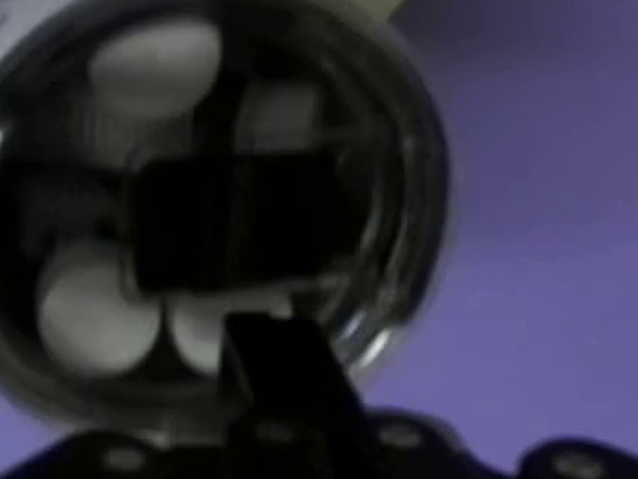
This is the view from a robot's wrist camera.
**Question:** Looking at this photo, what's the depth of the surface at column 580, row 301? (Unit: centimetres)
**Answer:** 33.4 centimetres

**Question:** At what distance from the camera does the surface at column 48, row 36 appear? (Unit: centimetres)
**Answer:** 15.7 centimetres

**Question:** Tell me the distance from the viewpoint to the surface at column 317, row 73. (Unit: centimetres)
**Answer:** 17.6 centimetres

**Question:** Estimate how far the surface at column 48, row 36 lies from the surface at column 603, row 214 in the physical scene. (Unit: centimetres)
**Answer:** 20.3 centimetres

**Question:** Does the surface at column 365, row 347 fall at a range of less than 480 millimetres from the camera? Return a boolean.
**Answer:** True

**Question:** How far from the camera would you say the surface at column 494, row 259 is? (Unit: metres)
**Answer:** 0.318 metres

